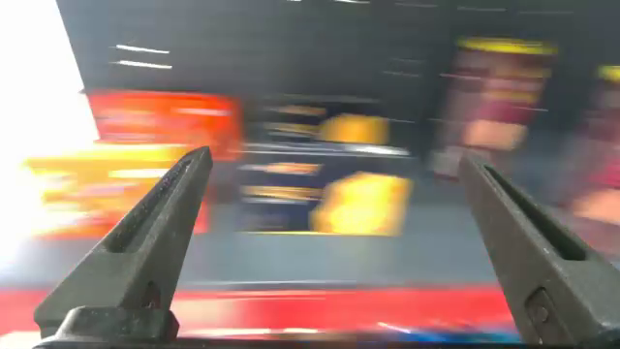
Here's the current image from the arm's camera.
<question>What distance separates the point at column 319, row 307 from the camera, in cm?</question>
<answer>~31.1 centimeters</answer>
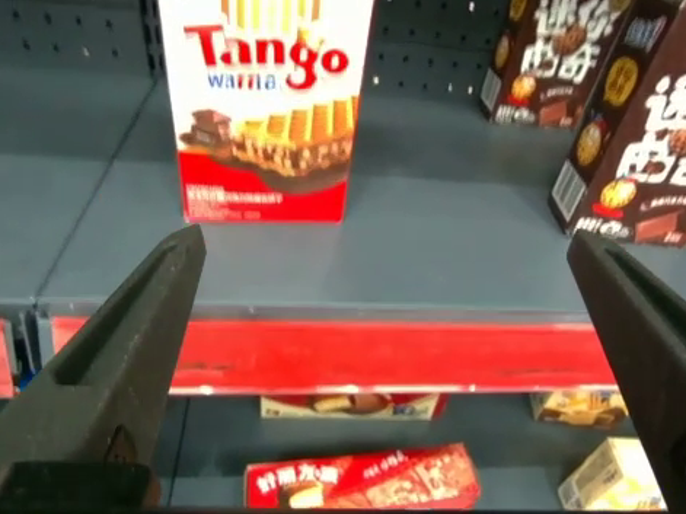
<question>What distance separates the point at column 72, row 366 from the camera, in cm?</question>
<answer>~8.0 centimeters</answer>
